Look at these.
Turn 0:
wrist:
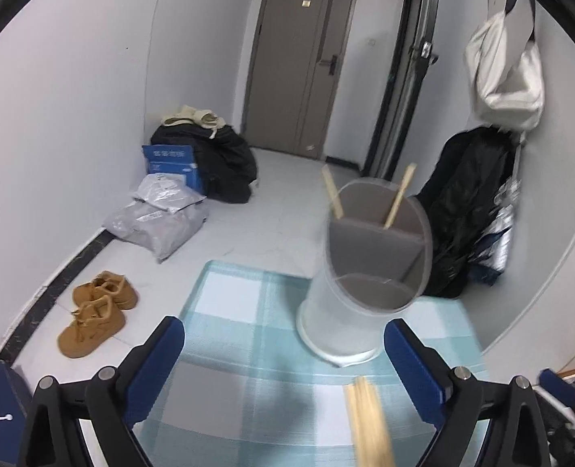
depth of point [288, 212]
141.7 centimeters.

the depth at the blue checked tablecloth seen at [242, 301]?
30.8 centimeters.

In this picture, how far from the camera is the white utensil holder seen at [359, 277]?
21.6 centimeters.

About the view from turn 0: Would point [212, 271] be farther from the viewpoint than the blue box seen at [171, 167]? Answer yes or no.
No.

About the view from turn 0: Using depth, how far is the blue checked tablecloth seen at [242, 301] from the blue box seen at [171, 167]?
103.7 centimeters.

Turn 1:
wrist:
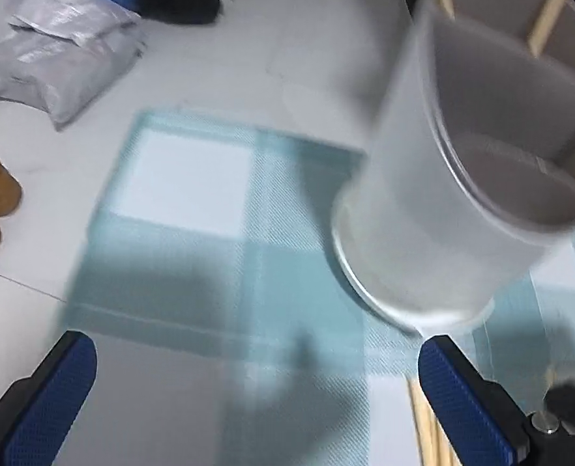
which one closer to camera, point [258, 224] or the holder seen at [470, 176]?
The holder seen at [470, 176].

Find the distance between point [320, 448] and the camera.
16.9 centimeters.

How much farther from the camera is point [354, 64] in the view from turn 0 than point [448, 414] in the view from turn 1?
176.4 centimeters.

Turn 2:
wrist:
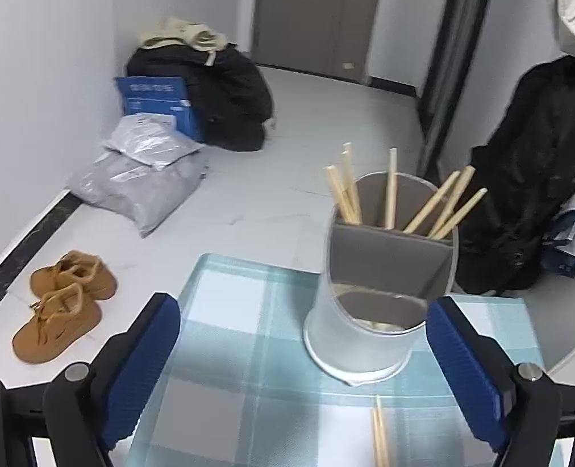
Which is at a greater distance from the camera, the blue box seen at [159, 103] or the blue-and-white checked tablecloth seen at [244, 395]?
The blue box.

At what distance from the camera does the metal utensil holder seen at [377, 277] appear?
30.3 centimeters.

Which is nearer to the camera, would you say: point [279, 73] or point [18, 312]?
Point [18, 312].

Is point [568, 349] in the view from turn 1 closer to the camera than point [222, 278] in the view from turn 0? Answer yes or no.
Yes.

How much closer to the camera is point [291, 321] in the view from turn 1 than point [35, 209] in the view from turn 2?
66.7 centimeters.

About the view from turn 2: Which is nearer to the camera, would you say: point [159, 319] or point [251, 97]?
Point [159, 319].

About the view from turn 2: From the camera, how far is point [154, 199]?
99.1 centimeters.

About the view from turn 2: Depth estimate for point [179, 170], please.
110.4 centimeters.

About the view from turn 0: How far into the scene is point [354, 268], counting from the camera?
24.8 centimeters.

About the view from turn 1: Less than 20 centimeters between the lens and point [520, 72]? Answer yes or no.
Yes.

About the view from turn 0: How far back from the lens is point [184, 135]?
106.3 centimeters.

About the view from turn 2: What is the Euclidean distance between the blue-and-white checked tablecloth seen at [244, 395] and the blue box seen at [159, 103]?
112.9 centimeters.

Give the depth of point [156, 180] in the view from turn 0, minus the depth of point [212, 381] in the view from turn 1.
87.0 centimeters.

